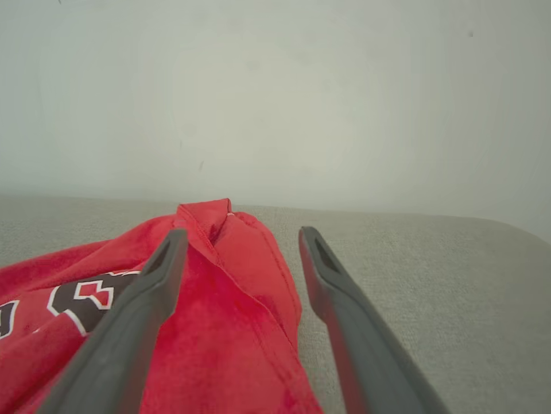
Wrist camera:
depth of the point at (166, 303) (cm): 8.1
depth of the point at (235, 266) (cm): 22.9
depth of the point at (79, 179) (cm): 50.4
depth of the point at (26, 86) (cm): 43.1
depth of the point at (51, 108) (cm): 44.7
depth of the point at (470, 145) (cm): 45.1
